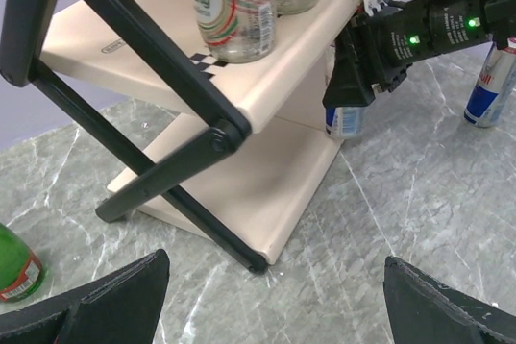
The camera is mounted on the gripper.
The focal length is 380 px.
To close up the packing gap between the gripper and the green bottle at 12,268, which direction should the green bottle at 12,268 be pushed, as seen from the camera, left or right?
Right
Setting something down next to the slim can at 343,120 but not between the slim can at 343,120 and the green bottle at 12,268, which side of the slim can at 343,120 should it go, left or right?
Right
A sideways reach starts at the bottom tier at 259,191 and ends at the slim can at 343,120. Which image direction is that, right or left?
Right
